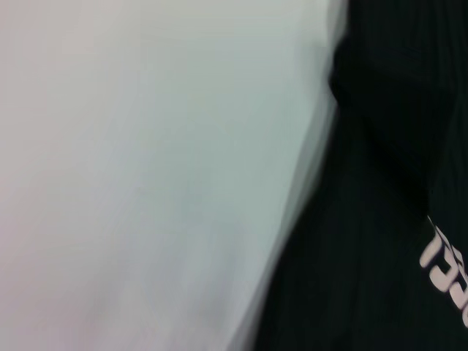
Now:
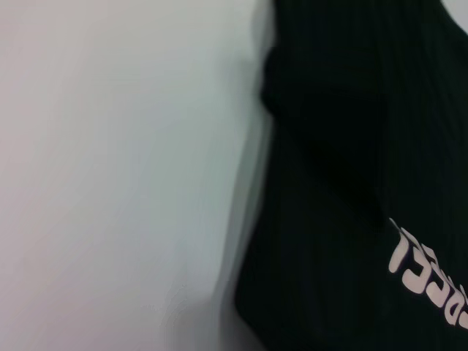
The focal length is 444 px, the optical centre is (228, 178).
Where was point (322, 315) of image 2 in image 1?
[358, 290]
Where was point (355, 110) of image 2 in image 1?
[419, 105]
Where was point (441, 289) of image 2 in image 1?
[463, 290]
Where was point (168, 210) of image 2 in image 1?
[242, 172]
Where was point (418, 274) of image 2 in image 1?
[445, 272]
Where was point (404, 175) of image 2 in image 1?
[445, 178]
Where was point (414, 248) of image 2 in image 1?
[446, 247]
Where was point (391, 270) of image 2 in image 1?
[421, 264]
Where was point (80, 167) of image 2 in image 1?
[179, 121]
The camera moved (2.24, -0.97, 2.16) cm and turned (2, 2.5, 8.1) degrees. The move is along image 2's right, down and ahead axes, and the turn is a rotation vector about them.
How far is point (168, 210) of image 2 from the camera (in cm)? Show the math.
In image 1: (242, 172)
Lens distortion: small
Corrected for the turn = (242, 172) rotated by (-2, -2.5, -8.1) degrees = (223, 187)
Parallax in x = 223 - 168 = 55 px
Pixels from centre = 223 - 228 = -5 px
Depth = (focal length * move right - pixels from centre * move ahead) / parallax = (444 * 2.24 - (-5) * 2.16) / 55 = (994.56 - (-10.8)) / 55 = 1005.36 / 55 = 18.3 cm
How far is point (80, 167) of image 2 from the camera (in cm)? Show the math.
In image 1: (179, 121)
Lens distortion: small
Corrected for the turn = (179, 121) rotated by (-2, -2.5, -8.1) degrees = (153, 145)
Parallax in x = 153 - 80 = 73 px
Pixels from centre = 153 - 228 = -75 px
Depth = (focal length * move right - pixels from centre * move ahead) / parallax = (444 * 2.24 - (-75) * 2.16) / 73 = (994.56 - (-162)) / 73 = 1156.56 / 73 = 15.8 cm
